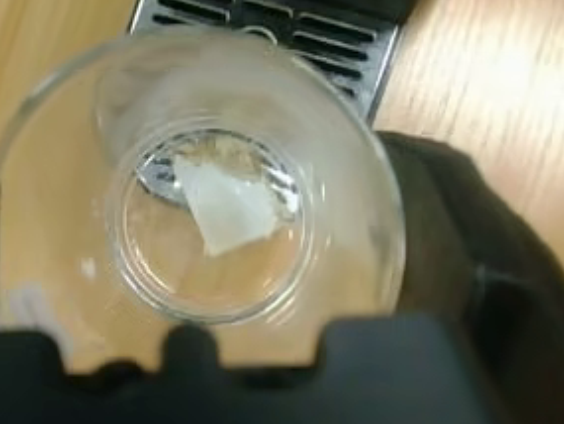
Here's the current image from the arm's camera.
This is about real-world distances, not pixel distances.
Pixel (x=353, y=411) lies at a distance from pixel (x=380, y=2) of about 0.148 m.
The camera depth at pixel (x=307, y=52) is 0.189 m.
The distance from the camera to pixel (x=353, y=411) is 0.052 m.
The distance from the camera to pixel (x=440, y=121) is 0.214 m.
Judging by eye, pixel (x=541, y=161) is 0.214 m from the camera.
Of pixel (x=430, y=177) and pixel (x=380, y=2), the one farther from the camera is pixel (x=380, y=2).
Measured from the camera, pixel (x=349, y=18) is 0.189 m away.
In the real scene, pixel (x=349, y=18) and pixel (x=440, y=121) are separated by 0.050 m, point to point.
